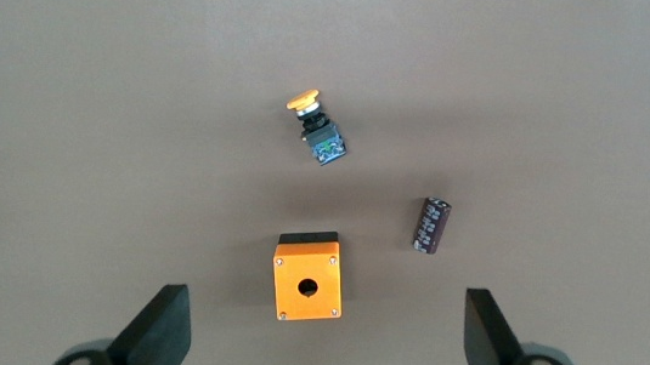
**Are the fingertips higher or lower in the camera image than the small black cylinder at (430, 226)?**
lower

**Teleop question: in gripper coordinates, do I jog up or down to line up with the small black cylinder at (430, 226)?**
down

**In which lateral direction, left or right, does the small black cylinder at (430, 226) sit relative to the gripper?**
right

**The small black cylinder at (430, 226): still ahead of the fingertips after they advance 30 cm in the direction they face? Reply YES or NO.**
YES

